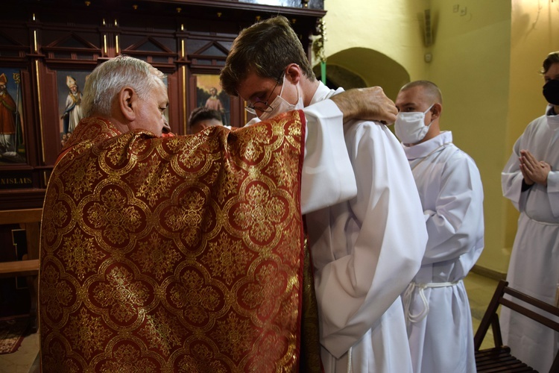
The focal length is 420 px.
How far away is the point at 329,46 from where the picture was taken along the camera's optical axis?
23.4ft

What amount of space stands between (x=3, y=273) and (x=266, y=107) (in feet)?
13.7

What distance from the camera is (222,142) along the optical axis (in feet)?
3.96

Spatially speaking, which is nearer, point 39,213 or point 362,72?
point 39,213

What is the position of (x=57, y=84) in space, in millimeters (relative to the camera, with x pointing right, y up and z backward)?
(-2813, 1286, -5254)

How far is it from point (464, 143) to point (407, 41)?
2202 millimetres

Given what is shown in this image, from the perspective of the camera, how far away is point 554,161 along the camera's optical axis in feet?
11.3

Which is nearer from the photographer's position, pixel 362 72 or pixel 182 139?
pixel 182 139

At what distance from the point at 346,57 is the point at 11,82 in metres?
5.61

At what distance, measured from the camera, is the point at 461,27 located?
680 centimetres

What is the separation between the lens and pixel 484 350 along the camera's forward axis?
2689mm

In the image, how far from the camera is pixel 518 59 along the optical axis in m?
5.96

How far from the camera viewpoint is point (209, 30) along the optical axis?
5.83m

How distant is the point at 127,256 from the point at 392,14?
747 centimetres

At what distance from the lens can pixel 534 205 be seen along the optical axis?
348 cm

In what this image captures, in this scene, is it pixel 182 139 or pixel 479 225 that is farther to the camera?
pixel 479 225

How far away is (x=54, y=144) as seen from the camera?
5301mm

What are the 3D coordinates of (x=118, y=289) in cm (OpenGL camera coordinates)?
(-47, -30, -121)

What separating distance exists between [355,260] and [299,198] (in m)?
0.26

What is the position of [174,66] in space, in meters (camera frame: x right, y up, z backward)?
(-1.44, 1.64, -5.67)

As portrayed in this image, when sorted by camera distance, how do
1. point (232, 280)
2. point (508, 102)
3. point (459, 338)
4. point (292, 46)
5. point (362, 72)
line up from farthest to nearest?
point (362, 72)
point (508, 102)
point (459, 338)
point (292, 46)
point (232, 280)

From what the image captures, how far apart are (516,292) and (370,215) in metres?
1.77

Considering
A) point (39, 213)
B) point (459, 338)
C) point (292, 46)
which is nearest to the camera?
point (292, 46)
